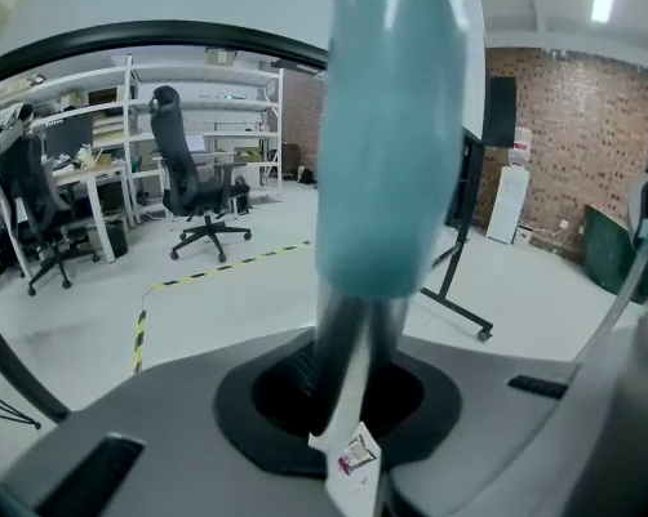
Question: Work out how far the spot at [460, 201] is from the camera's viewpoint. In m, please. Round it.
Answer: Approx. 2.0 metres.

Question: distance from camera to the spot at [194, 214] in m? Round it.
Answer: Approx. 1.2 metres.

Question: How far does the spot at [455, 209] lie from the point of view of this shot in m? Round it.
Answer: Approx. 2.1 metres.

Question: The spot at [475, 206] — depth in m? Round it.
Answer: Approx. 2.1 metres.

Question: In the actual world, the spot at [194, 214] is how far from the spot at [455, 209] in m? Round it.
Answer: Approx. 2.7 metres.

